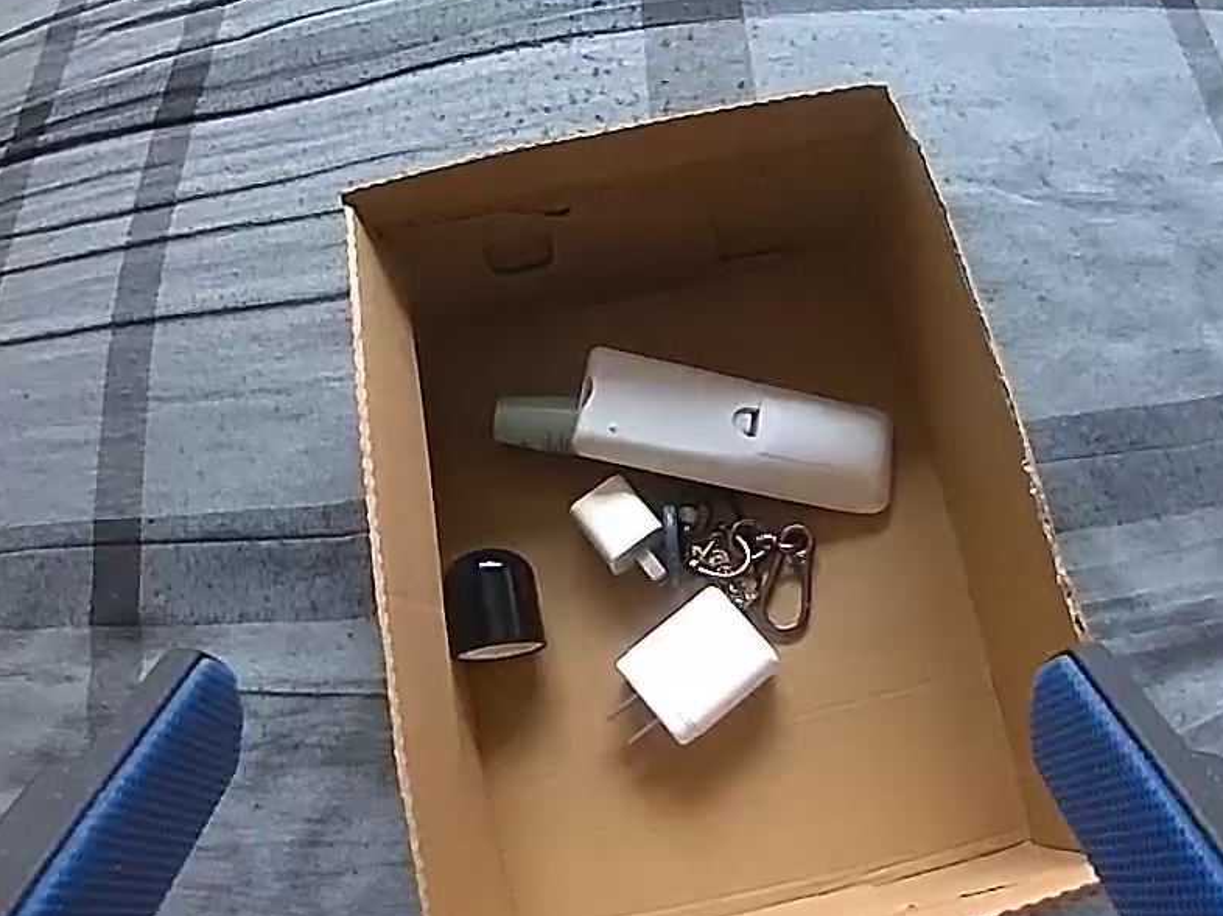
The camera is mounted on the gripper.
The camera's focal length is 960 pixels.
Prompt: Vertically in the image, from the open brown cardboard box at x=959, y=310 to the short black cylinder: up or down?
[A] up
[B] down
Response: B

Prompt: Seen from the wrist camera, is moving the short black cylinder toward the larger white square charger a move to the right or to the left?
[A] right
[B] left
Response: A

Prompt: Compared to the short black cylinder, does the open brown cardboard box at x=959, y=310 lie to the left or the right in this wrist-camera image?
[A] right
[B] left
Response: A

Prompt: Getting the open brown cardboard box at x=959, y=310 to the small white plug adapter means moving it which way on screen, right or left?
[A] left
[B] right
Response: A

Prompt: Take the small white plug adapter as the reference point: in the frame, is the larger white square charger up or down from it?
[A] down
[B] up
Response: A

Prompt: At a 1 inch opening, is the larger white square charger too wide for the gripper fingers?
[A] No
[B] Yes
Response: B

